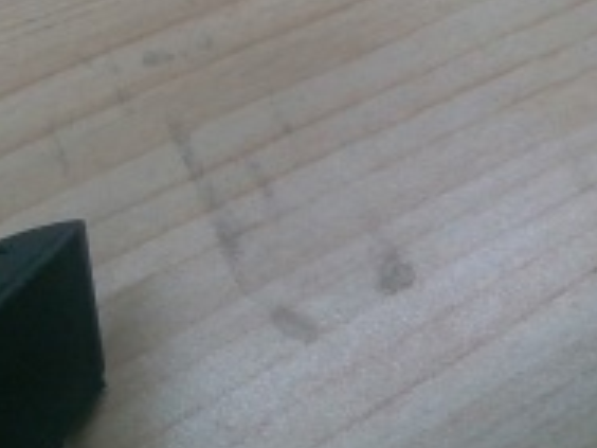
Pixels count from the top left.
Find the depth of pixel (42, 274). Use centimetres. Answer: about 8 cm
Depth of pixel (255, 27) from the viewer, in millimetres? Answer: about 127 mm
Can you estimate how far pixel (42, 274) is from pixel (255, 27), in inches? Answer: about 3 in
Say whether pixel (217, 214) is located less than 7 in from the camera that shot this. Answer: yes
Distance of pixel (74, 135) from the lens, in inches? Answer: about 5 in
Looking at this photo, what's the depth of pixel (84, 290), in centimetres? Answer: about 8 cm
